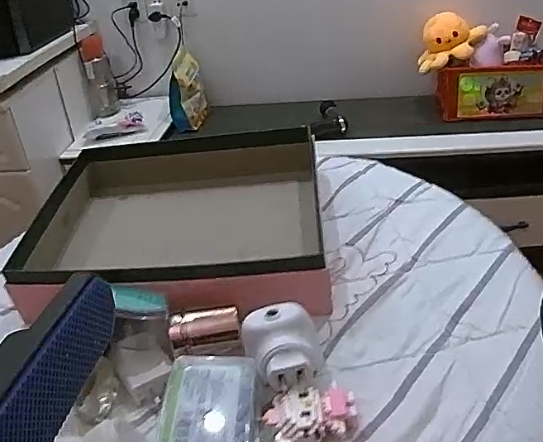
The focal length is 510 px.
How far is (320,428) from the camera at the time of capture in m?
0.296

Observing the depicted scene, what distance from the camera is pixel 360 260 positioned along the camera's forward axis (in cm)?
44.6

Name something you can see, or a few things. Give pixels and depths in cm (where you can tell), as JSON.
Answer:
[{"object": "red toy bin", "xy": [492, 88], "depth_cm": 125.0}, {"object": "pink box", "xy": [170, 221], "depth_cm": 53.5}, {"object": "low cabinet", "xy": [459, 138], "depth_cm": 123.2}, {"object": "white plug adapter", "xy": [282, 337], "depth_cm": 33.2}, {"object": "clear plastic case", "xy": [207, 415]}, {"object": "rose metal tube", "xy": [203, 329], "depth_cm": 35.9}]

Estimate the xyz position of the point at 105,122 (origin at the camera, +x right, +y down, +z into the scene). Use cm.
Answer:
(-50.5, -27.9, 146.2)

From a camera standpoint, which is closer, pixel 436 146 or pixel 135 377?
pixel 135 377

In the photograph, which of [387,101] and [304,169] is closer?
[304,169]

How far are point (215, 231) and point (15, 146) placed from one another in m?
0.948

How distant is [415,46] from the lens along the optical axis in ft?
4.654

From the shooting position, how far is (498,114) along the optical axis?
1.288m

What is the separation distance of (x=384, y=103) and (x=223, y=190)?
3.406ft

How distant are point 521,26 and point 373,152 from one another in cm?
63.3

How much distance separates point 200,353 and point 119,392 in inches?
2.74

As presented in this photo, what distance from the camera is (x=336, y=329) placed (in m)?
0.386

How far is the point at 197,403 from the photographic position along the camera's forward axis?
0.310m

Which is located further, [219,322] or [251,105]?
[251,105]

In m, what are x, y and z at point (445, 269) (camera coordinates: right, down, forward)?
(0.147, 0.044, 0.416)

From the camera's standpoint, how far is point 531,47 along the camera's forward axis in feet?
4.227

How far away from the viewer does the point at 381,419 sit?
310mm
